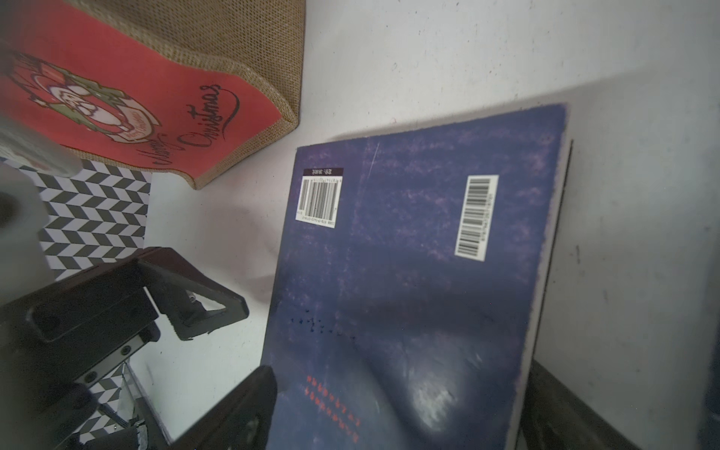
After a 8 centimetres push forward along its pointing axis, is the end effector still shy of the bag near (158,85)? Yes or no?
Yes.
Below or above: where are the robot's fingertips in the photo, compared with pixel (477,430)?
Above.
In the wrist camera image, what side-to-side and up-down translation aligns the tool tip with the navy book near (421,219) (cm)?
2 centimetres to the right, 5 centimetres up.
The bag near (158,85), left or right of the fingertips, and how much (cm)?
15 centimetres to the left.
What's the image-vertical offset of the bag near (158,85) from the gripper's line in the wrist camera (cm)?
9 centimetres up.
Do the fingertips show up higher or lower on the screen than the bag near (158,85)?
Lower.
